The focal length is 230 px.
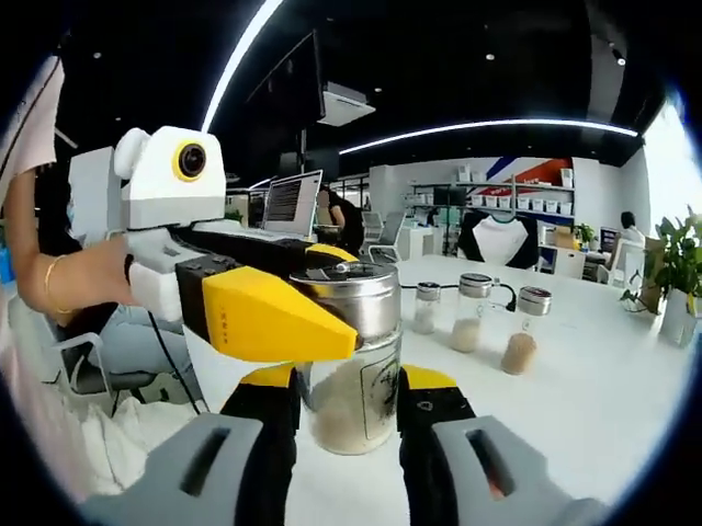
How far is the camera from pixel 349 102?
2.52m

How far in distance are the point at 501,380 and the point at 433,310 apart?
17.9 cm

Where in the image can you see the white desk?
(613, 395)

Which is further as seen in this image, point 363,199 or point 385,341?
point 363,199

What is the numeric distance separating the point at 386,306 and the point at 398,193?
19.565 feet

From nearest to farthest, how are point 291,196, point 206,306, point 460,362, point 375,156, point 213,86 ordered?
point 206,306 → point 460,362 → point 291,196 → point 213,86 → point 375,156

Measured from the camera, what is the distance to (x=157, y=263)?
66 mm

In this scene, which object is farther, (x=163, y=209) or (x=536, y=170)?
(x=536, y=170)

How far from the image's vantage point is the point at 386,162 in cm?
566.2

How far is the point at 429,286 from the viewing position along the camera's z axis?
1.278ft

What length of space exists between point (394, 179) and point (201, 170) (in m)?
6.03

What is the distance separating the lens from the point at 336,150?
1953mm

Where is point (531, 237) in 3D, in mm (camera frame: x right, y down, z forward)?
(928, -125, 895)

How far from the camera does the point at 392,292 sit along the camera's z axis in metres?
0.08

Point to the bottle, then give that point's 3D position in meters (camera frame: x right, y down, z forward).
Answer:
(354,368), at (0.002, 0.037, 0.073)

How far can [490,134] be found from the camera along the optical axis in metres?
3.49

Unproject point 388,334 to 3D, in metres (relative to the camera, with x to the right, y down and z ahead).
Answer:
(0.014, 0.025, 0.076)

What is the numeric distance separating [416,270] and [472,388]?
0.66m

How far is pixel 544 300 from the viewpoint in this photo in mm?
215
